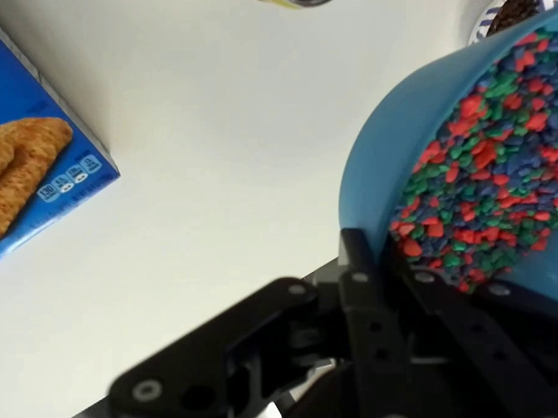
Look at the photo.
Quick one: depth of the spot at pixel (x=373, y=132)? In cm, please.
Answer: 17.2 cm.
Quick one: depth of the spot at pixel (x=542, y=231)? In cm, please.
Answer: 22.1 cm.
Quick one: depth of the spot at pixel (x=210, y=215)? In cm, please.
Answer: 42.1 cm.
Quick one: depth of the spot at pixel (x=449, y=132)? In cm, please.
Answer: 17.8 cm.
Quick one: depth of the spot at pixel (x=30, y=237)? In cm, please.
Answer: 31.3 cm.
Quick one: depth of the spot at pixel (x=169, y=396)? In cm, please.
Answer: 8.3 cm.
